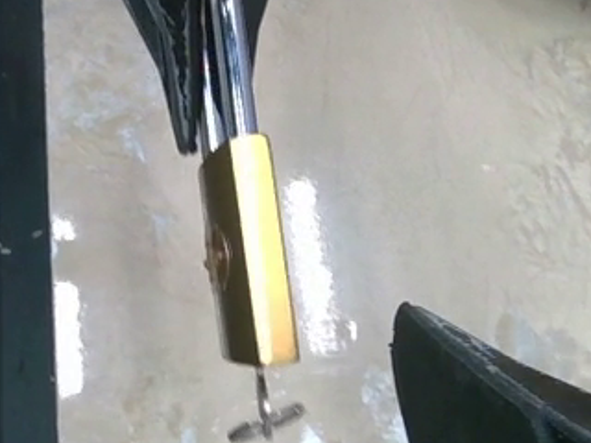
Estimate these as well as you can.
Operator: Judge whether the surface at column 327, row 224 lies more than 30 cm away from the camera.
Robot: Yes.
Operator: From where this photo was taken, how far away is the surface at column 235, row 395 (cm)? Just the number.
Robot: 40.7
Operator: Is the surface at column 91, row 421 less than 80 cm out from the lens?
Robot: Yes.
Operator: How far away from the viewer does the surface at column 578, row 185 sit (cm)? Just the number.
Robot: 47.7
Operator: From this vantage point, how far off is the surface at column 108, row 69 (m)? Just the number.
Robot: 0.486
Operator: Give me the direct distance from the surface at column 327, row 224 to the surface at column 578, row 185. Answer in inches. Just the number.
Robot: 6.3
